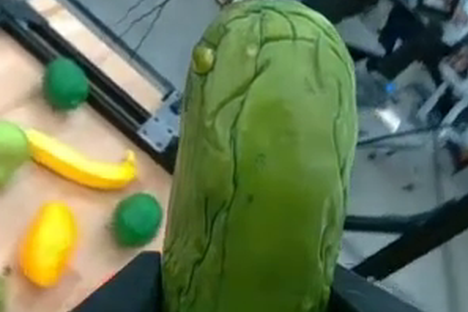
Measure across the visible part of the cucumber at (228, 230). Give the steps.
Real span: about 2.8 cm
Opposite edges: (166, 223), (340, 245)
Span in the image = sqrt((340 - 166)^2 + (245 - 223)^2) = 175 px
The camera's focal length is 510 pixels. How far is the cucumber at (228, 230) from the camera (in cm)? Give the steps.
Depth = focal length * real span / span in the image = 510 * 2.8 / 175 = 8.2 cm
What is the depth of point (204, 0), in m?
3.62
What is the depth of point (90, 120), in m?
0.82
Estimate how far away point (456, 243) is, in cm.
383.4
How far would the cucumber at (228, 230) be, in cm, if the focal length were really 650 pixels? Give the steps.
Depth = focal length * real span / span in the image = 650 * 2.8 / 175 = 10.4 cm
